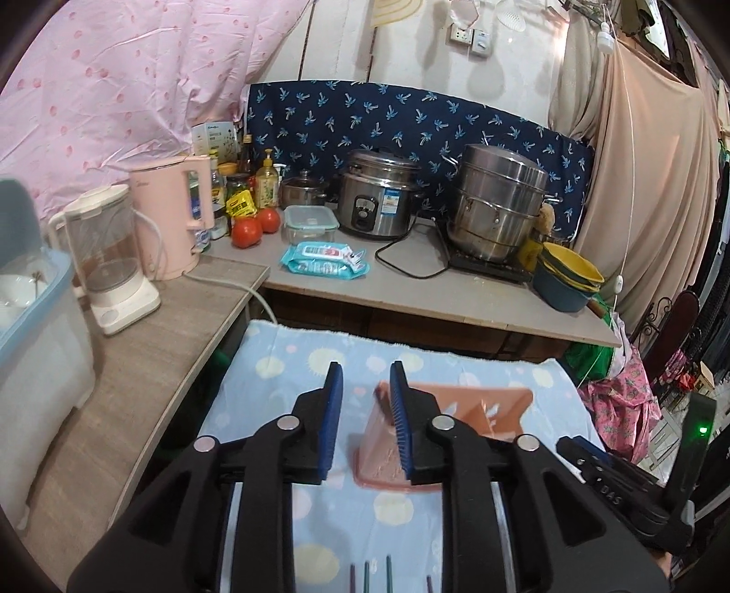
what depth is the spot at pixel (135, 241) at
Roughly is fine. About 40 centimeters from the camera.
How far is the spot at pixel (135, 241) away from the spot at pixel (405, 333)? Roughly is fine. Around 69 centimeters.
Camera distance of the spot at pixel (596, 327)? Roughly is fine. 66 centimeters from the camera.
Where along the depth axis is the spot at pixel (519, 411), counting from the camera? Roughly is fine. Depth: 28 centimeters.
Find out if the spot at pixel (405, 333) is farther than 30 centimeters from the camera Yes.
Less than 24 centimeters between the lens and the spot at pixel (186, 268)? No.
